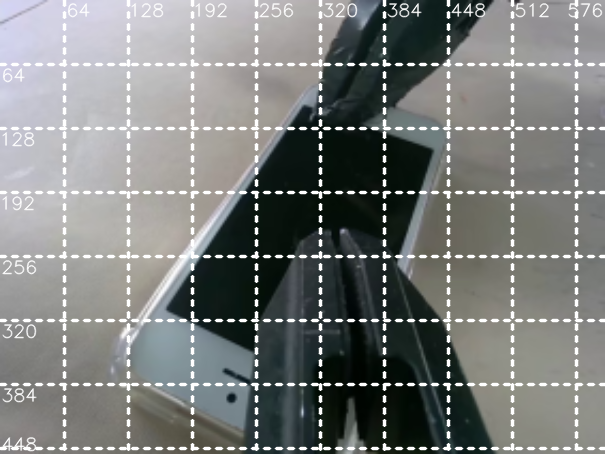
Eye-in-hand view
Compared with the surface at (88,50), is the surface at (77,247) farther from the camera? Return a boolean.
false
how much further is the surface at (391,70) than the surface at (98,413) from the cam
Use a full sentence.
Compared with the surface at (98,413), the surface at (391,70) is farther from the lens by 2.2 cm.
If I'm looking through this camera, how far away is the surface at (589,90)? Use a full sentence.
The distance between the lens and the surface at (589,90) is 18.1 cm.
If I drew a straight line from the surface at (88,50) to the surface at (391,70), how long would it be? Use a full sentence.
A straight line from the surface at (88,50) to the surface at (391,70) would be 14.6 cm long.
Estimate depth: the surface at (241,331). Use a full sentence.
In camera coordinates, the surface at (241,331) has a depth of 8.8 cm.
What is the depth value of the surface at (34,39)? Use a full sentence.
The estimated depth of the surface at (34,39) from the camera is 17.2 cm.
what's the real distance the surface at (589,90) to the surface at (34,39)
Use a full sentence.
The Euclidean distance from the surface at (589,90) to the surface at (34,39) measures 26.8 cm.
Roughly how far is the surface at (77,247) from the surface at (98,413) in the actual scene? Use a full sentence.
distance from the surface at (77,247) to the surface at (98,413) is roughly 4.9 cm
